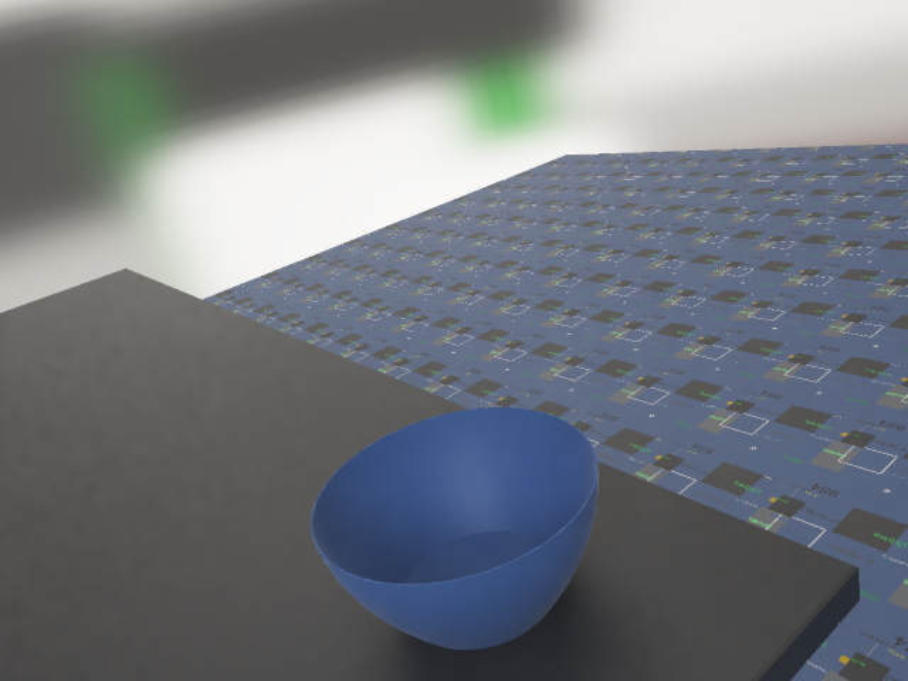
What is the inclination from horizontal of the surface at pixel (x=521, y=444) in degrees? Approx. 72 deg
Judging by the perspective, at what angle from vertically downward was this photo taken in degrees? Approx. 68 deg
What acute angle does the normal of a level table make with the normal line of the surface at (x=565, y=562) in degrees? Approx. 71 deg
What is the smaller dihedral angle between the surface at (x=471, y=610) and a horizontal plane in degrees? Approx. 72 deg
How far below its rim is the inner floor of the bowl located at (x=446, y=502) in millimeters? Approx. 87 mm
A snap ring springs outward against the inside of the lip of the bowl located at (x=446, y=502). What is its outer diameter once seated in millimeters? Approx. 188 mm
